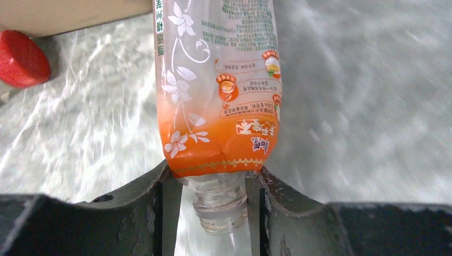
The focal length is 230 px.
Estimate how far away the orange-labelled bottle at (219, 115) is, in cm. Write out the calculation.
True size ≈ 6.1 cm
Endpoints: (157, 118), (279, 113)
Apparent size = √((279 − 157)² + (118 − 113)²) = 122 px
Distance from the camera = focal length × true size ÷ apparent size = 230 × 6.1 ÷ 122 = 11.5 cm
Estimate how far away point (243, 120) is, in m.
0.112
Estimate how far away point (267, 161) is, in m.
0.167
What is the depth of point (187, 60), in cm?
11.2
